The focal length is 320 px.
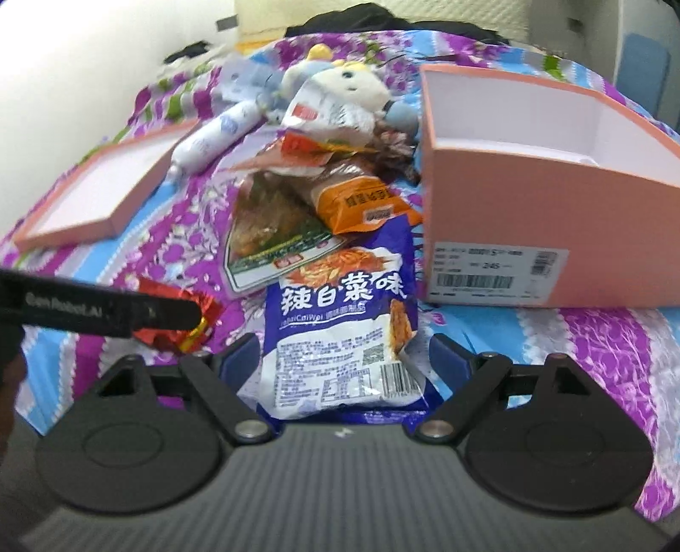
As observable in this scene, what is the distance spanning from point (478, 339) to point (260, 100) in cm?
55.3

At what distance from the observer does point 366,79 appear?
384 mm

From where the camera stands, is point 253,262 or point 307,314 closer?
point 307,314

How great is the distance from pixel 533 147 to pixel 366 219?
0.349 meters

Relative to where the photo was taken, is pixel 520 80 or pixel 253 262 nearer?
pixel 253 262

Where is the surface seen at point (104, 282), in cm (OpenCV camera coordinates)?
(-25.9, 2.1, 26.6)

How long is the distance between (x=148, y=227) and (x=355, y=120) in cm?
28.0

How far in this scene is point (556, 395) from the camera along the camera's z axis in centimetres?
5.8

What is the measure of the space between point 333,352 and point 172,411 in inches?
4.99

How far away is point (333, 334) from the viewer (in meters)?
0.187

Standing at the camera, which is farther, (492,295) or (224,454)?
(492,295)

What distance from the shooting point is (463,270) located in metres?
0.193

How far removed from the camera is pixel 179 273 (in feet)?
0.914

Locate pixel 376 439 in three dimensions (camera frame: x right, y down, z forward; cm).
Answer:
(0.6, 3.4, 5.3)

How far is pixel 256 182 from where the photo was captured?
10.98 inches

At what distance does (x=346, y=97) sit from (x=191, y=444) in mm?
415

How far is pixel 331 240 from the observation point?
26.5 cm

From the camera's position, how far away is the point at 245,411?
62 millimetres

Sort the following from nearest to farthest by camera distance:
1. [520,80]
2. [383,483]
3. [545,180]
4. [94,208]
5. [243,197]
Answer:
1. [383,483]
2. [545,180]
3. [243,197]
4. [520,80]
5. [94,208]

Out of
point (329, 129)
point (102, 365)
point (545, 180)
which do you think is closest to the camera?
point (545, 180)

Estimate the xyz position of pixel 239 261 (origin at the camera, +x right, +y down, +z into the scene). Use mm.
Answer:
(-90, -1, 258)

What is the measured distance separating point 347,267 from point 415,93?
0.535 meters

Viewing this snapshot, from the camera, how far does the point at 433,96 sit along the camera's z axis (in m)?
0.405
